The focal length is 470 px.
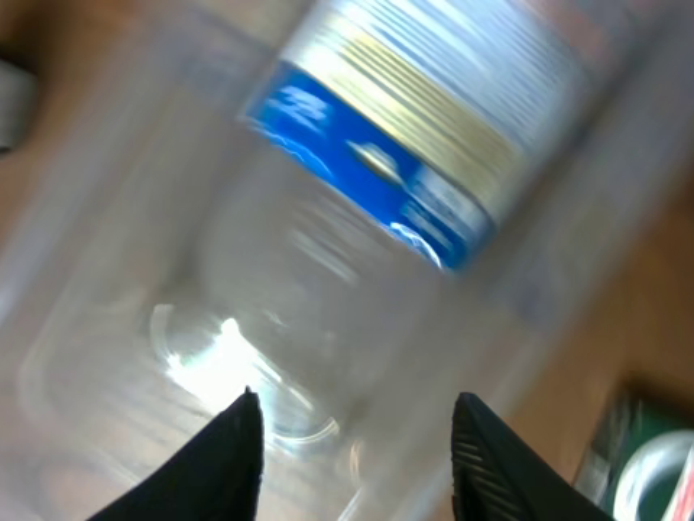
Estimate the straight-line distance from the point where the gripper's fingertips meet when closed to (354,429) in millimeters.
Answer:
142

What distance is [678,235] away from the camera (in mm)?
218

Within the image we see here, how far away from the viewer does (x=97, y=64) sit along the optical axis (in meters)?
0.23

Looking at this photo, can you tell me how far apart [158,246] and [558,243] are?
19.3 centimetres

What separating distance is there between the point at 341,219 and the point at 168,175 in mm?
87

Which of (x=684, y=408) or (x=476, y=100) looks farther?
(x=684, y=408)

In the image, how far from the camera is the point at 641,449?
0.20 meters

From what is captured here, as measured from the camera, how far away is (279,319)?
0.23m

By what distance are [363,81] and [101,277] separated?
6.26 inches

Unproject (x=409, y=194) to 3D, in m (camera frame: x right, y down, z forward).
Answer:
(0.023, -0.024, 0.169)

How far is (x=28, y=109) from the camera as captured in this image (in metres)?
0.22

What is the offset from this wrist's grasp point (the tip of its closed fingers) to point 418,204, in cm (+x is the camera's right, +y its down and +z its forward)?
(2.4, -5.5, 7.4)

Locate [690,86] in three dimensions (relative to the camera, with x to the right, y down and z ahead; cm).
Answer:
(16.2, -8.2, 21.5)

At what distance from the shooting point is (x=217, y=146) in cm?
22.6

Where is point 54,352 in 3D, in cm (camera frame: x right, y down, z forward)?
(-14.5, 4.6, 23.4)

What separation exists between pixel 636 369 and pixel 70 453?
0.924 ft

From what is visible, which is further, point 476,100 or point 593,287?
point 593,287

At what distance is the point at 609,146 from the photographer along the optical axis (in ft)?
0.71

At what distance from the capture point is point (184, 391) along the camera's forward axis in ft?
0.76

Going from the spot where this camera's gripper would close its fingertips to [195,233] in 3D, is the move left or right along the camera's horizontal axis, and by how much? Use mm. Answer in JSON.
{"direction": "left", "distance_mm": 75}

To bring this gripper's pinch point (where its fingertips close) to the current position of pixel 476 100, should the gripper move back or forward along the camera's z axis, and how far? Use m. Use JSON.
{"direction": "forward", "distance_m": 0.071}

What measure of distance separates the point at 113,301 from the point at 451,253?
0.17 m

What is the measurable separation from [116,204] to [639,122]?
0.833 feet

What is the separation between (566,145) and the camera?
219 millimetres
